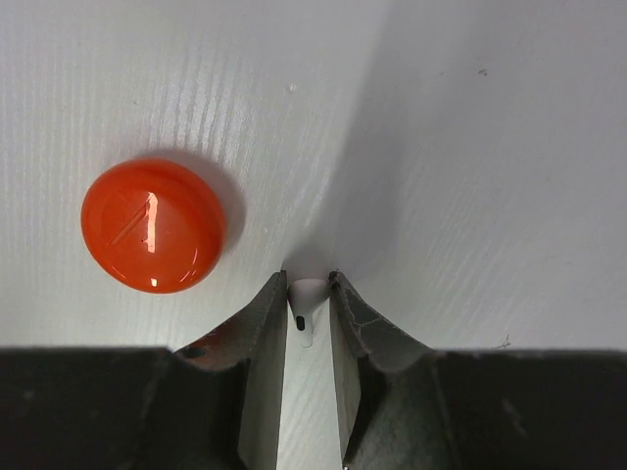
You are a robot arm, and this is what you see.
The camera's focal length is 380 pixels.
**Question:** Please verify whether the lens is less than 0.2 m from the orange-red disc at <151, 238>.
Options: No | Yes
**Answer:** Yes

**Question:** Find the real distance, not the image one, between pixel <357, 278> and the orange-red disc at <151, 238>.
Options: 0.076 m | 0.136 m
**Answer:** 0.076 m

**Question:** Say the depth of the white earbud at <305, 306>.
Options: 0.052 m | 0.031 m | 0.144 m | 0.086 m
**Answer:** 0.144 m

**Question:** Where along the depth axis is pixel <317, 333>, counting from the camera?
Options: 0.084 m | 0.161 m
**Answer:** 0.161 m

**Question:** What depth does the camera see pixel <230, 31> at?
Options: 0.119 m | 0.398 m | 0.065 m | 0.218 m
**Answer:** 0.119 m

